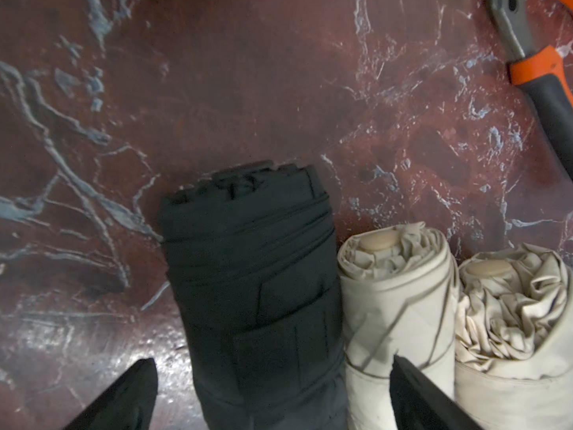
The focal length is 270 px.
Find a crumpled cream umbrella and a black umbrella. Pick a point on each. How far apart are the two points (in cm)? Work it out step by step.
Crumpled cream umbrella: pixel (516, 323), depth ≈ 13.0 cm
Black umbrella: pixel (253, 294), depth ≈ 8.3 cm
Difference in the image plane ≈ 12.9 cm
Depth difference = 13.0 - 8.3 = 4.7 cm
Straight-line distance = √(difference in the image plane² + depth difference²) = √(12.9² + 4.7²) = 13.7 cm
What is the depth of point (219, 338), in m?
0.085
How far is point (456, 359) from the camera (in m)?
0.149
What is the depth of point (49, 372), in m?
0.109
